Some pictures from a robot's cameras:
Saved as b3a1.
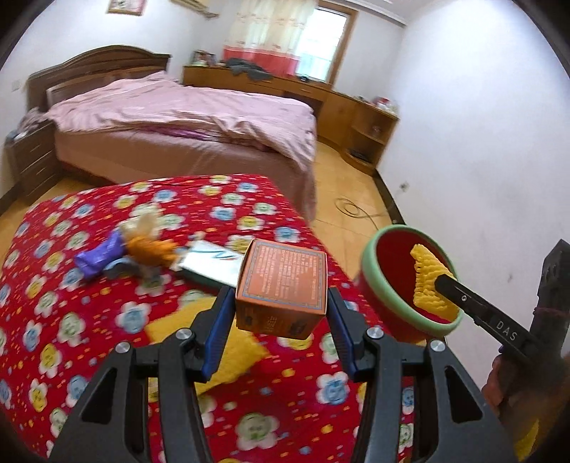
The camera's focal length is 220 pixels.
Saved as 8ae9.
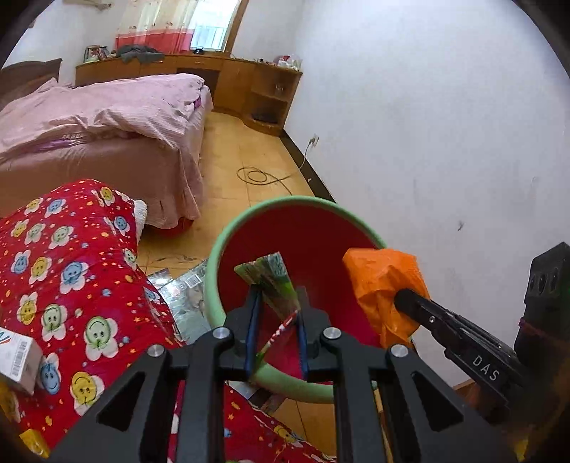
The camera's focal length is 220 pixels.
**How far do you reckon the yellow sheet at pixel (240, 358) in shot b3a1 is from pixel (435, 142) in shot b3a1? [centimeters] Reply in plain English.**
The distance is about 177.9 centimetres.

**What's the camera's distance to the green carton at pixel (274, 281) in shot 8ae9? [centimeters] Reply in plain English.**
Approximately 10.3 centimetres.

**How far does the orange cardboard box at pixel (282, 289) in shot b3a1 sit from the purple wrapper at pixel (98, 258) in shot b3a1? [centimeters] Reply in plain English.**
About 23.3 centimetres, straight-line.

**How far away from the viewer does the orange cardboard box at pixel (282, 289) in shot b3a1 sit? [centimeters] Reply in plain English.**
11.1 centimetres from the camera.

